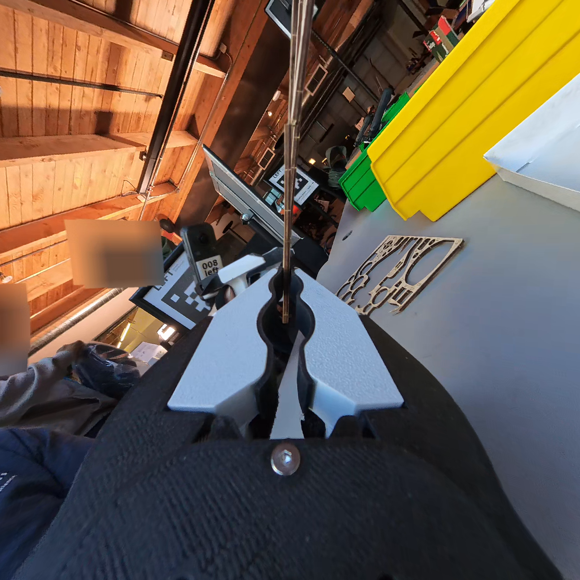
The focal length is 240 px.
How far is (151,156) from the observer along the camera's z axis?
3.762 metres

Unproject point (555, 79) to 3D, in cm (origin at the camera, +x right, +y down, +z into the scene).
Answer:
(22.0, -17.4, 20.1)

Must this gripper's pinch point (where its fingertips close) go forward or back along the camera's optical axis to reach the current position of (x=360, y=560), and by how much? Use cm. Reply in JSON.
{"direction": "back", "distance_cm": 11.5}

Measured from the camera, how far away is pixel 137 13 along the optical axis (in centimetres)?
263.3

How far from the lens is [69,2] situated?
2069 mm

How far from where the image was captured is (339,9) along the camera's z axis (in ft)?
16.296

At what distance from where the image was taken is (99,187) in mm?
3912

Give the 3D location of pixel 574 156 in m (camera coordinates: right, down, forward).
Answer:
(0.210, -0.099, 0.180)

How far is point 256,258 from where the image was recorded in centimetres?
23.7

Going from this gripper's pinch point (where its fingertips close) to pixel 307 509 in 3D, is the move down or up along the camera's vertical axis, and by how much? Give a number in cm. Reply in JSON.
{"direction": "down", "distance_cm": 5.2}

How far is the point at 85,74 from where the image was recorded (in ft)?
8.513

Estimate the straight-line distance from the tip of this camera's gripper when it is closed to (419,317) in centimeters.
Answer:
12.7

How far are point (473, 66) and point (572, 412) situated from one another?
0.264 m

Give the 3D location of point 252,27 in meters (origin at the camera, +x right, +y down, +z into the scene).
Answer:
(-0.590, -4.089, 3.784)

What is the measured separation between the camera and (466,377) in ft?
0.459

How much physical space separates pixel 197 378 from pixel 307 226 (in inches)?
198.29

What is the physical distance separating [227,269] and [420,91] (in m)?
0.396

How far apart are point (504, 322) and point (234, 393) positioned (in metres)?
0.160

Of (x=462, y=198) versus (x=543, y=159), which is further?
(x=462, y=198)

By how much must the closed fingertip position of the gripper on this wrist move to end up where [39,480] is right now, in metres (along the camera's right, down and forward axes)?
(-0.304, 0.246, 0.144)

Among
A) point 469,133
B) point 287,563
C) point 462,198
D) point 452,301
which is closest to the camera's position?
point 287,563

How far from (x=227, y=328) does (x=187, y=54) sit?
4.268 meters

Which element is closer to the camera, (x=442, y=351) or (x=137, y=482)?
(x=137, y=482)

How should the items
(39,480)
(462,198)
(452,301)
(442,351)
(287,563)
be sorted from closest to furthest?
(287,563)
(442,351)
(452,301)
(462,198)
(39,480)

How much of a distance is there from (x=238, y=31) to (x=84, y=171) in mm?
3218

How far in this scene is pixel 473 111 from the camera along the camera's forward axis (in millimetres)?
221

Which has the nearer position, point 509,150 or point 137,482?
point 137,482
